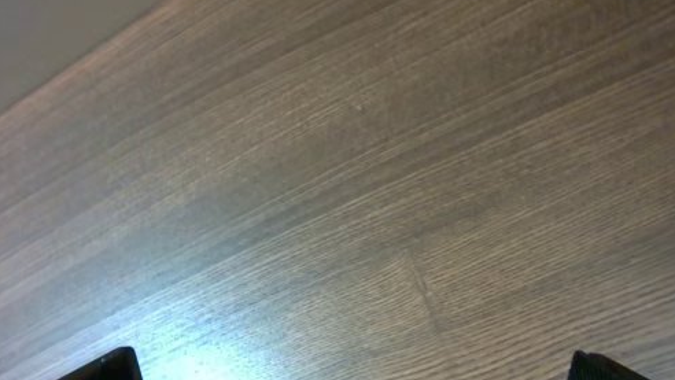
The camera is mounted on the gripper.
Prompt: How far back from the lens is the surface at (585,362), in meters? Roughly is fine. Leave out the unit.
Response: 0.09

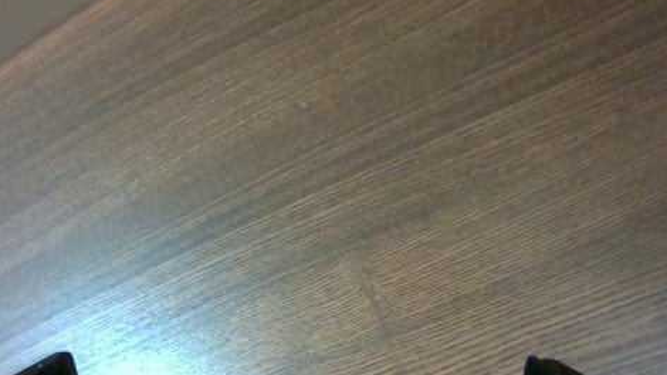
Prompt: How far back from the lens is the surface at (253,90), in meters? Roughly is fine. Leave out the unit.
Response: 0.33

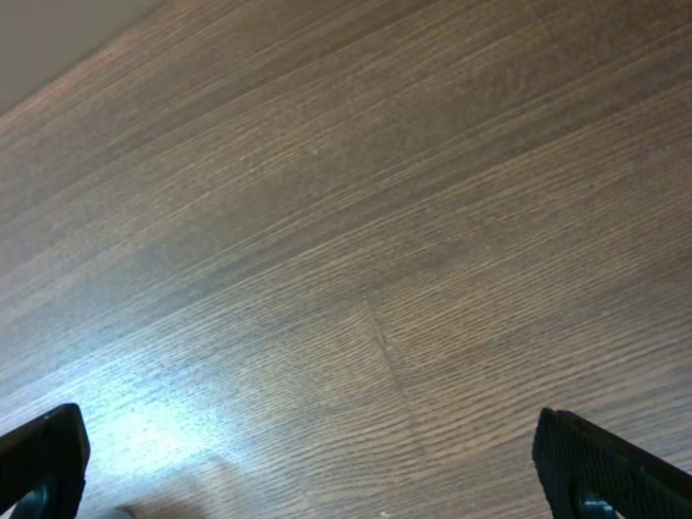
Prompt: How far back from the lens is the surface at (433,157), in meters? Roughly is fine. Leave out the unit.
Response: 0.29

